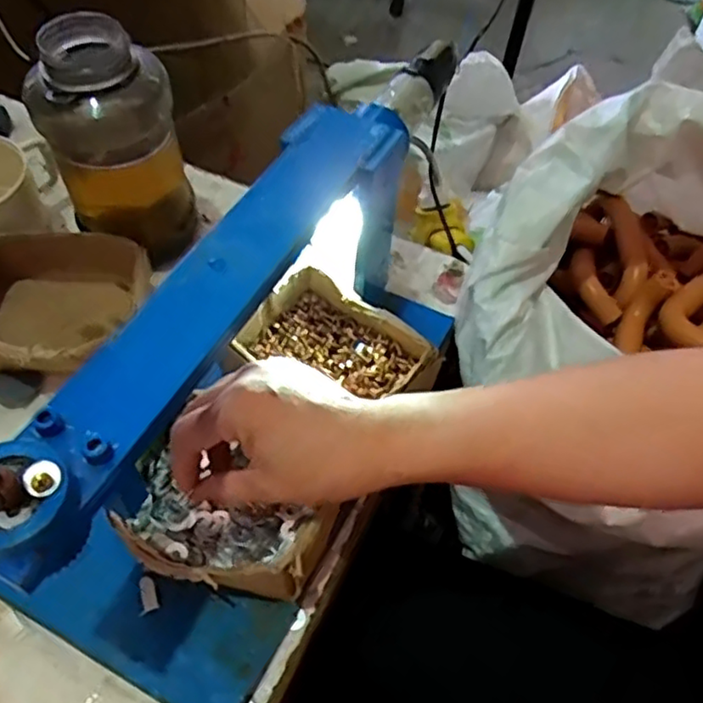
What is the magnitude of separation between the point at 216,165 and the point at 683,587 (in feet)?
2.812

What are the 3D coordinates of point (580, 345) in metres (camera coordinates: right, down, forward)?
(0.187, -0.005, 0.544)

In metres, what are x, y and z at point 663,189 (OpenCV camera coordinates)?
(0.305, -0.158, 0.651)

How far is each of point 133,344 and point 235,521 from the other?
0.151m

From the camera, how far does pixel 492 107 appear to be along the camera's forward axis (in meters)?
1.184

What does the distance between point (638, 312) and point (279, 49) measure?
742 mm

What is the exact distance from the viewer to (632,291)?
677 mm

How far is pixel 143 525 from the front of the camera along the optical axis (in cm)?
41.6

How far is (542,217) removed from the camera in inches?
21.51

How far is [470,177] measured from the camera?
49.51 inches

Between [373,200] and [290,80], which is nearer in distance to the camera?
[373,200]

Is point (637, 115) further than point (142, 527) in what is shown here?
Yes

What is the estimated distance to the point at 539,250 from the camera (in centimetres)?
53.4

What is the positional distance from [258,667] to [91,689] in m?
0.100

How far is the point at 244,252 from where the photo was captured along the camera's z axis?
0.384 m

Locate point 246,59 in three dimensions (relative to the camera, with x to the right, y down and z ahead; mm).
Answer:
(-210, -586, 1321)

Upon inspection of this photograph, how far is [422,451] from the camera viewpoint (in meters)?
0.366

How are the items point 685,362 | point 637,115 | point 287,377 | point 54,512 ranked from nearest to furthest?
point 54,512 → point 685,362 → point 287,377 → point 637,115

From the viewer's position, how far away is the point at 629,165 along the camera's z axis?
0.565 metres

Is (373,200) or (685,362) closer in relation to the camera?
(685,362)

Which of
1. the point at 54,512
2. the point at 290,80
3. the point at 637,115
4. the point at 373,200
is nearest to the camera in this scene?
the point at 54,512

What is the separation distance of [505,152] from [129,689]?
3.717 ft

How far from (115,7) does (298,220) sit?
3.591 ft
